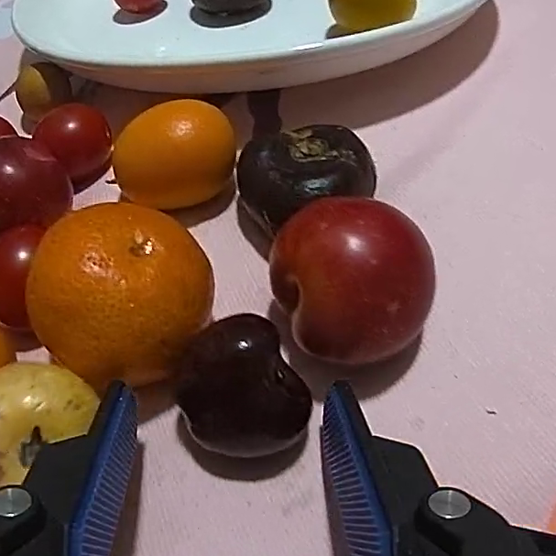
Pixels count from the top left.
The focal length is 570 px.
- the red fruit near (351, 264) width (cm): 3.9
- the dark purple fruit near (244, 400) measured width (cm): 2.5
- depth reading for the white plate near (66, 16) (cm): 28.1
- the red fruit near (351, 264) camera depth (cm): 11.9
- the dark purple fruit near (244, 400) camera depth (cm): 11.5
